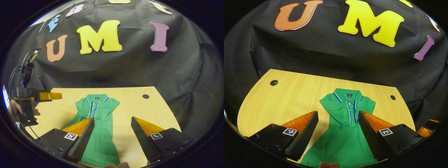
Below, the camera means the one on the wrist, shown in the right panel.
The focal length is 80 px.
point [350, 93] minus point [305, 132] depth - 13 inches.
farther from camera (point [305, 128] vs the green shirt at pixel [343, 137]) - The green shirt at pixel [343, 137].
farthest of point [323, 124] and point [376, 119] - Point [323, 124].
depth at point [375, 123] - 3 inches.
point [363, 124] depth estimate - 4 inches.
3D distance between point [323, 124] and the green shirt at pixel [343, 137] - 4 inches.
